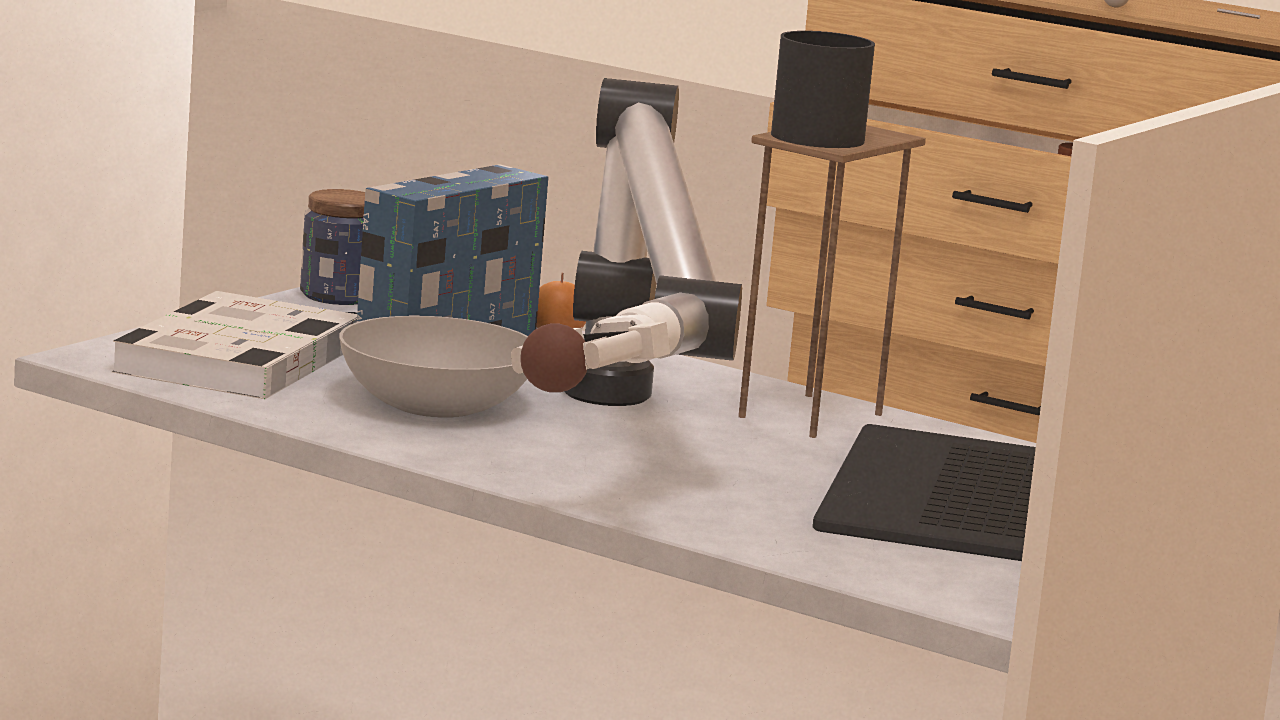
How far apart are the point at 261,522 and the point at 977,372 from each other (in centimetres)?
105.9

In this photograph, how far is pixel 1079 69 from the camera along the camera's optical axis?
15.032ft

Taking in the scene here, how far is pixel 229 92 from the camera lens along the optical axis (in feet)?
25.585

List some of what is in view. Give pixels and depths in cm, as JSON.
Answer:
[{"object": "bowl", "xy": [437, 349], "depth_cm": 321.3}, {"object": "mug", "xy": [822, 89], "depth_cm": 307.3}]

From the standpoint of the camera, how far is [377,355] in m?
3.183

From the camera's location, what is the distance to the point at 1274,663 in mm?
4526

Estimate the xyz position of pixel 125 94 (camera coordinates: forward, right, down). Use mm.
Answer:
(3616, -563, -291)

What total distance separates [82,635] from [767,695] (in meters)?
0.941

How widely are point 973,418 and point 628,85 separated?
67.67 inches

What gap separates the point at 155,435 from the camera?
3.787 m

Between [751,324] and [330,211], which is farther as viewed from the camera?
[330,211]

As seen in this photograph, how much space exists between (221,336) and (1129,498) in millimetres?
947

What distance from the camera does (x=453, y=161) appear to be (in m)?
7.260

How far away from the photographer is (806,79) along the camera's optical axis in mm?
3074

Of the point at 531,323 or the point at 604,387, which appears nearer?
the point at 604,387

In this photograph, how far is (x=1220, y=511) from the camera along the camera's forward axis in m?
2.910

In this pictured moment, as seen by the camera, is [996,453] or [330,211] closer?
[996,453]

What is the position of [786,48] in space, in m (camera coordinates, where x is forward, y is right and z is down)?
(3.086, 0.137, -0.291)
